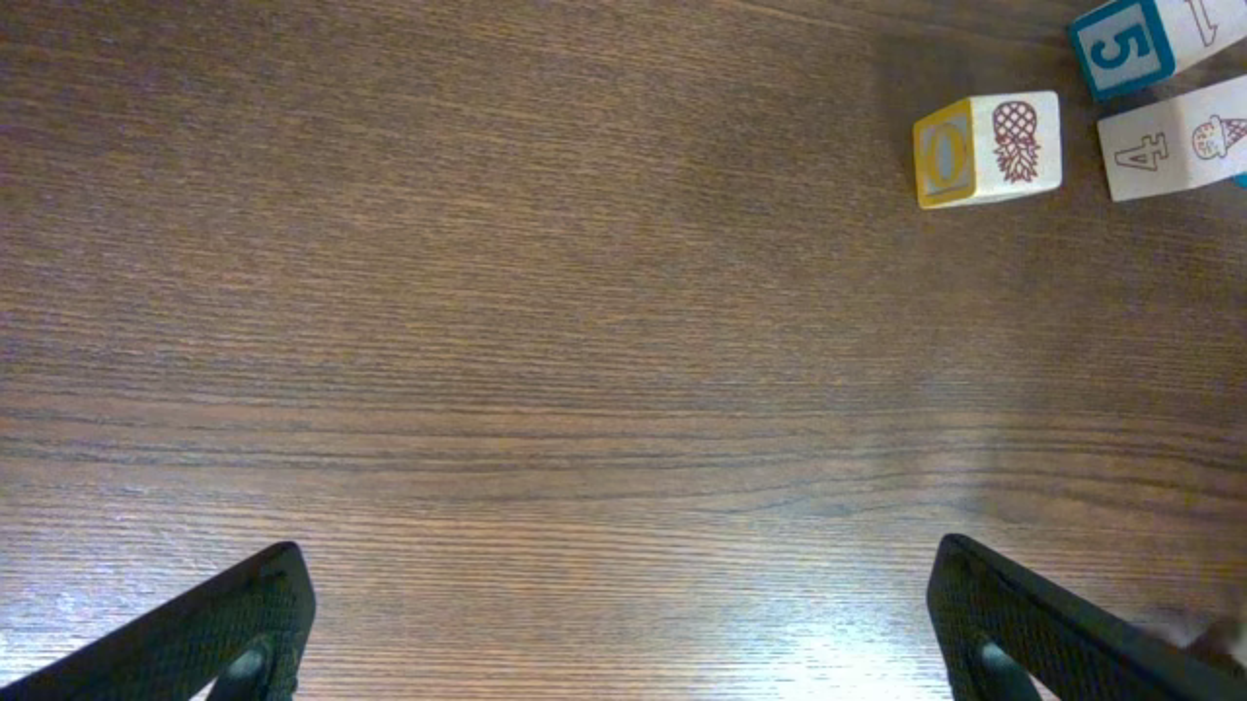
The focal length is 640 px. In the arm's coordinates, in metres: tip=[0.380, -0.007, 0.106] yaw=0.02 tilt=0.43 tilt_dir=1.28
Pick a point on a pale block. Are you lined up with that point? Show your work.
Pale block: at (988, 139)
Where the gripper would land: (574, 437)
Error right in the picture: about 0.123 m
Error up in the picture: about 0.095 m
Picture right, in the arm's axes = (cos(yaw), sin(yaw)) = (cos(0.02), sin(0.02)) = (1.000, 0.020)
Picture up, in the arm's axes = (-sin(yaw), cos(yaw)) = (-0.020, 1.000)
Move = error right * picture right + error up * picture up = 0.123 * (1.000, 0.020) + 0.095 * (-0.020, 1.000) = (0.121, 0.097) m
New position = tip + move = (0.380, -0.007) + (0.121, 0.097) = (0.501, 0.090) m
Length of the move = sqrt(0.121^2 + 0.097^2) = 0.155 m
Lined up (within 0.02 m)? 0.155 >= 0.02, so no
